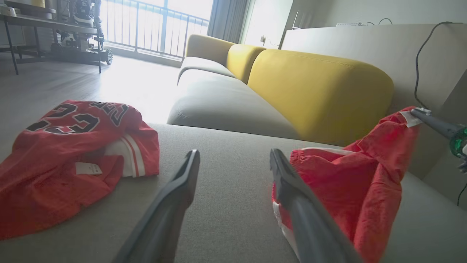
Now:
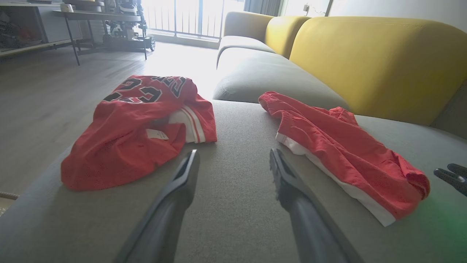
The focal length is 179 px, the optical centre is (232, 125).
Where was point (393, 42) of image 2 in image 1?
[330, 78]
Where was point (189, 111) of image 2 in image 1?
[129, 141]
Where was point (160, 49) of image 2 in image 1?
[117, 63]
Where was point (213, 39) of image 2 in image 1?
[176, 58]
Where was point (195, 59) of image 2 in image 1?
[156, 77]
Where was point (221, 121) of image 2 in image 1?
[167, 150]
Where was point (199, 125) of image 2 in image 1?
[140, 157]
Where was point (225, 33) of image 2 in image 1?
[188, 54]
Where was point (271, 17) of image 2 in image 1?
[232, 44]
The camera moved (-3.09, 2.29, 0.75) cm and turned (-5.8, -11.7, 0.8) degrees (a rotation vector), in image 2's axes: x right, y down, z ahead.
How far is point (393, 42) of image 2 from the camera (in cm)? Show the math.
Same point in image 1: (330, 78)
Lens distortion: too large to triangulate
Estimated depth ≈ 59.1 cm
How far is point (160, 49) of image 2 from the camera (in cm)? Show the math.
Same point in image 1: (117, 63)
Lens distortion: small
With the camera's turn undone = (117, 63) rotated by (5.8, 11.7, -0.8) degrees = (159, 51)
Parallax in y = 51 - 49 = 2 px, too small to triangulate
Estimated depth ≈ 265.6 cm
